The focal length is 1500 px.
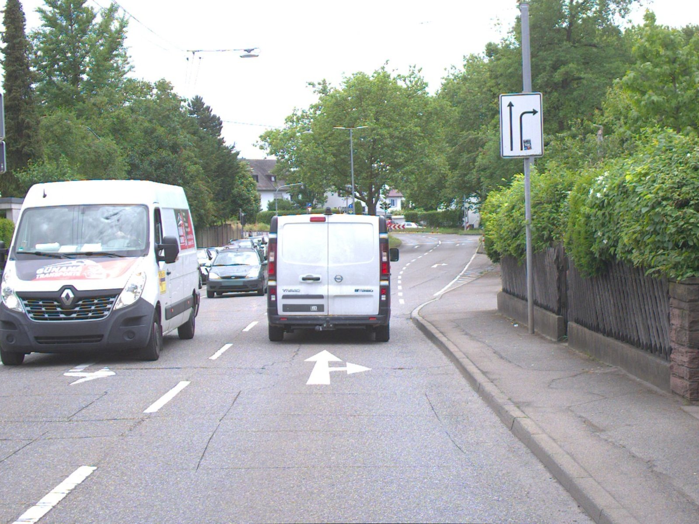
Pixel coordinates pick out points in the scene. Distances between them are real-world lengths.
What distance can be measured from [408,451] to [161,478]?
6.90 ft

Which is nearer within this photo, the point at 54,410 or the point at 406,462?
the point at 406,462

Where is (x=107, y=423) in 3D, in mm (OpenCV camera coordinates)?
(-2003, 1329, 12405)

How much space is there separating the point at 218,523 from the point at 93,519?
673 millimetres

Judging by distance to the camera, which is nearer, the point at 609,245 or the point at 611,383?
the point at 611,383

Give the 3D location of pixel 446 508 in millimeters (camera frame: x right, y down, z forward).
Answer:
(543, 1366, 8338)

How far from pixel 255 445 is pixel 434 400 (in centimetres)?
322

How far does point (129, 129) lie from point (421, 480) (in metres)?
56.8

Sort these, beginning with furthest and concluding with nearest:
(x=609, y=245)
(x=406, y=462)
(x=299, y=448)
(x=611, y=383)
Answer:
(x=609, y=245)
(x=611, y=383)
(x=299, y=448)
(x=406, y=462)

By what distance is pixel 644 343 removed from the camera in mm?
14591

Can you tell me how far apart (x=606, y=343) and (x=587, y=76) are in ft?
149

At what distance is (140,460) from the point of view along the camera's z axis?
1023cm

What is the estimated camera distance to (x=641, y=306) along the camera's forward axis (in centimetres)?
1474

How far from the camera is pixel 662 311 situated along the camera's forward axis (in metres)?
13.5

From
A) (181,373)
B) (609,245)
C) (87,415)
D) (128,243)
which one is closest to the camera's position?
(87,415)

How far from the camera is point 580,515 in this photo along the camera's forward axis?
8.05 meters

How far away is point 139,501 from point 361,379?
775 cm

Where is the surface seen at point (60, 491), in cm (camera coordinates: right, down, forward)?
(-171, 135, 889)

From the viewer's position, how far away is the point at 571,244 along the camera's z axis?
66.4 ft

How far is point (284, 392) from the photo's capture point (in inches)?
585

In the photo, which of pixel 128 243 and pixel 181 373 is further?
pixel 128 243

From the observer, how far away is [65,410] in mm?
13338

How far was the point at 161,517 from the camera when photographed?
8156 millimetres
